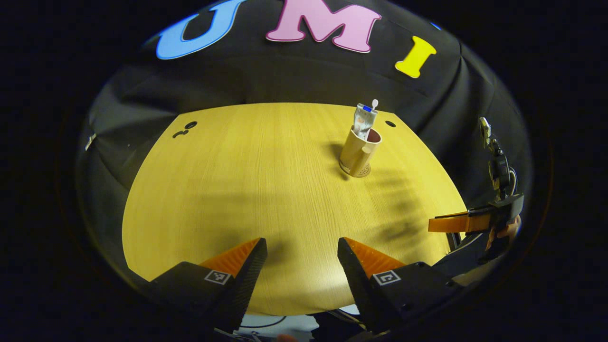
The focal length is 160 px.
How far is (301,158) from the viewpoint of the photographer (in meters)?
0.38

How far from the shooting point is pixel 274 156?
1.245 ft

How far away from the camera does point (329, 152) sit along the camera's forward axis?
1.344ft

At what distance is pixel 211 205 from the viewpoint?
27.5 centimetres

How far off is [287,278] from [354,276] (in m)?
0.18

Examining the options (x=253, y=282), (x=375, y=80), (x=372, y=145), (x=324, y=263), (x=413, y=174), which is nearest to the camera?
(x=253, y=282)

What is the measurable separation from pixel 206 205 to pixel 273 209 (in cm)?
14.8

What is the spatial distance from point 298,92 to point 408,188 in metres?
0.55

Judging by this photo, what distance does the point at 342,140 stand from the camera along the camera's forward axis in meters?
0.45

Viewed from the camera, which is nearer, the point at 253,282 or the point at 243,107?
the point at 253,282

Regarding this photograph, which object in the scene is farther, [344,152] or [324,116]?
[324,116]

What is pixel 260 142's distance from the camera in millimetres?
407

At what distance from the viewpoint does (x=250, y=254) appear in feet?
0.34

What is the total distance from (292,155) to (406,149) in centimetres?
44.0

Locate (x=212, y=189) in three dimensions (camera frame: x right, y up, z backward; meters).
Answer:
(-0.203, -0.036, -0.298)

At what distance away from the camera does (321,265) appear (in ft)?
0.74

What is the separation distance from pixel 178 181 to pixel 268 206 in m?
0.26

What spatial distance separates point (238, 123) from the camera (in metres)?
0.46

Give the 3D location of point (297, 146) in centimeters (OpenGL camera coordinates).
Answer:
(-1.4, 9.2, -41.2)

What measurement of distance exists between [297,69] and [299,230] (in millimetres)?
551

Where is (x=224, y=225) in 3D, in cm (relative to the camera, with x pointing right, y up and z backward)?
(-15.1, -11.1, -25.2)

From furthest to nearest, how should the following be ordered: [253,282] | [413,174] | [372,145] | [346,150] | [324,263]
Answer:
1. [413,174]
2. [346,150]
3. [372,145]
4. [324,263]
5. [253,282]

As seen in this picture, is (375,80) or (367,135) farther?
(375,80)
